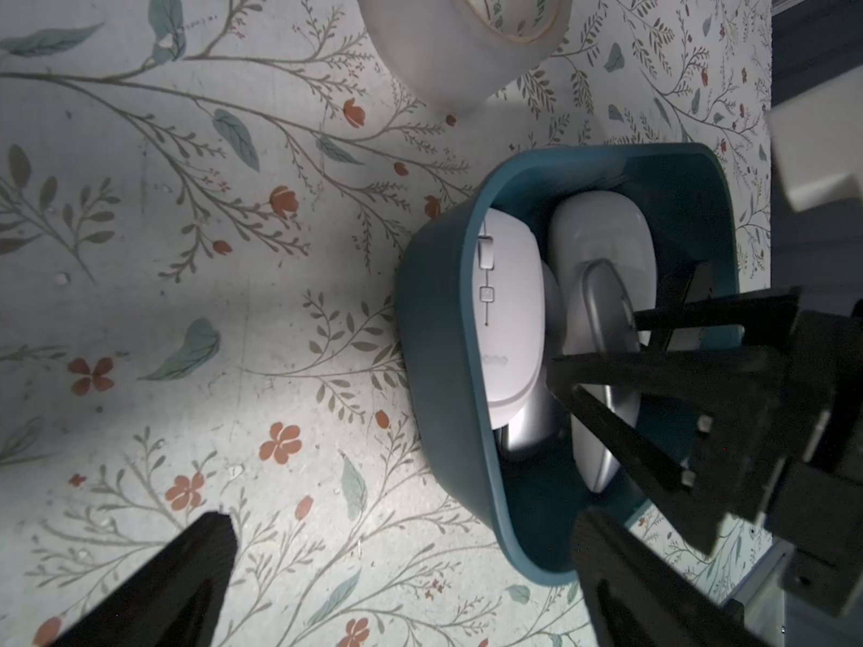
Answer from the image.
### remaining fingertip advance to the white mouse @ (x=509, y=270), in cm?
9.0 cm

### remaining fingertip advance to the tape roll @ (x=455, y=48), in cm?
12.4 cm

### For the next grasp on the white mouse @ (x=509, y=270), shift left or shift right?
right

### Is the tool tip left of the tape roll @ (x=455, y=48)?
yes

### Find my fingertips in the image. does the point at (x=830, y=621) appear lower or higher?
lower

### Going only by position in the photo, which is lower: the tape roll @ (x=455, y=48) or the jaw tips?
the jaw tips

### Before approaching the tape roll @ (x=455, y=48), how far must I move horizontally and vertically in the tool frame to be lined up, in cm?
2.4 cm to the right and 11.6 cm up

